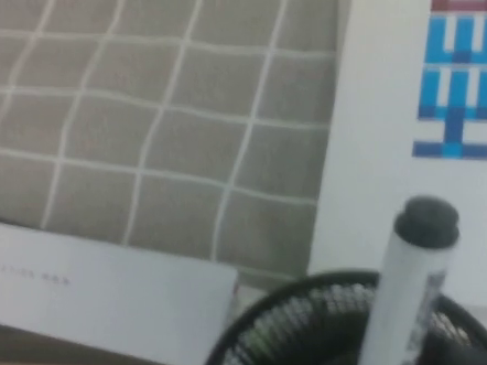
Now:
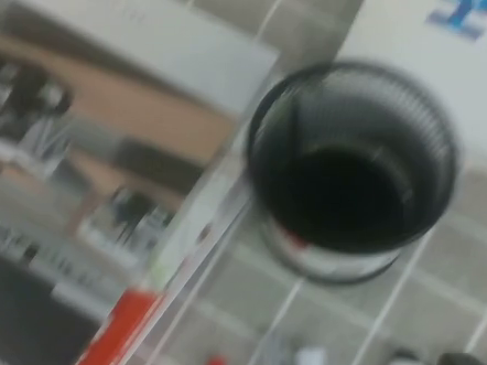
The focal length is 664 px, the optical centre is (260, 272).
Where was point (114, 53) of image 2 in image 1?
[42, 343]
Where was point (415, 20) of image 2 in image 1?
[394, 172]
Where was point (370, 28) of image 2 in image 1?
[341, 201]
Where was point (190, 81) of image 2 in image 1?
[138, 346]
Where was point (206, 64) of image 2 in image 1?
[153, 318]
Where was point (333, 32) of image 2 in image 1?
[299, 220]
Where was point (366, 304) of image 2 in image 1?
out of view
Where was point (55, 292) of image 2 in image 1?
out of view
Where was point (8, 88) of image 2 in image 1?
out of view
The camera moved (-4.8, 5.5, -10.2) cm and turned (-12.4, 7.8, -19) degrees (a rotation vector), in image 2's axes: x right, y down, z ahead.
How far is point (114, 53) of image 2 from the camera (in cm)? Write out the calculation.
In image 1: (42, 343)
Lens distortion: small
Without the rotation = (42, 343) rotated by (12.4, -7.8, 19) degrees = (-53, 105)
Shift in x = -53 - 114 = -167 px
Pixels from centre = -53 - 260 = -313 px
Depth = (focal length * move right - pixels from centre * move ahead) / shift = (664 * (-4.8) - (-313) * (-10.2)) / (-167) = (-3187.2 - 3192.6) / (-167) = -6379.8 / (-167) = 38.2 cm
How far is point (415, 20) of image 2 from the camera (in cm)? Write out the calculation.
In image 1: (394, 172)
Lens distortion: small
Without the rotation = (394, 172) rotated by (12.4, -7.8, 19) degrees = (357, 61)
Shift in x = 357 - 415 = -58 px
Pixels from centre = 357 - 260 = 97 px
Depth = (focal length * move right - pixels from centre * move ahead) / shift = (664 * (-4.8) - 97 * (-10.2)) / (-58) = (-3187.2 - (-989.4)) / (-58) = -2197.8 / (-58) = 37.9 cm
